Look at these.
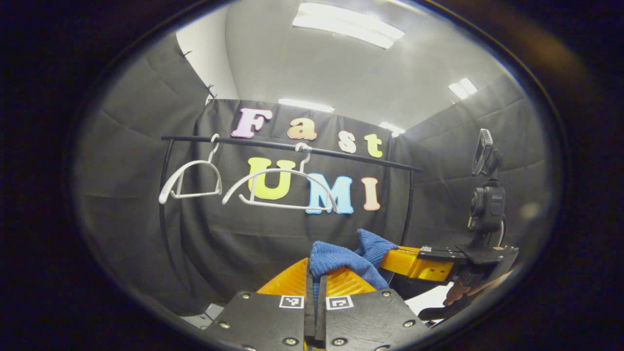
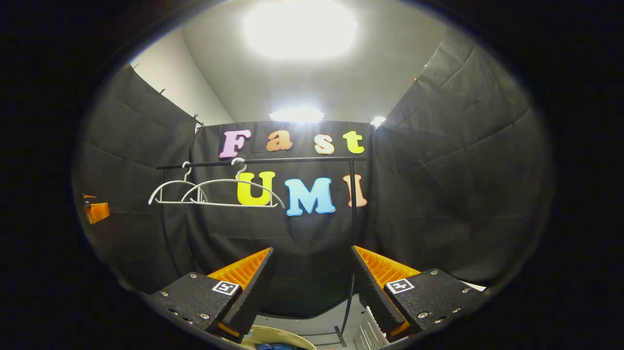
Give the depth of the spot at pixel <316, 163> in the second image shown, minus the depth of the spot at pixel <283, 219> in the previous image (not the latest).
38.9 cm.
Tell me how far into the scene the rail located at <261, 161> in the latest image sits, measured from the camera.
52.3 cm.
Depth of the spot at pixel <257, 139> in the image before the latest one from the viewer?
103.0 cm.
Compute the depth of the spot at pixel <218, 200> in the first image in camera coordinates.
81.8 cm.
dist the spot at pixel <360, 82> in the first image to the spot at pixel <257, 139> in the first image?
181.2 cm.
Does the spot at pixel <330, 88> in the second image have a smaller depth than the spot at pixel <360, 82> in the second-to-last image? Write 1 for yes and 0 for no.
0
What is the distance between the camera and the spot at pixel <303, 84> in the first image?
203.6 cm.
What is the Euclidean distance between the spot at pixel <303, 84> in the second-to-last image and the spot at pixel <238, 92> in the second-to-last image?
126.1 cm.
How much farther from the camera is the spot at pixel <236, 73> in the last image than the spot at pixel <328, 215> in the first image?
64.0 cm.
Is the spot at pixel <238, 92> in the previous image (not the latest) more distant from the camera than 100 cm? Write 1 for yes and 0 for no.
1
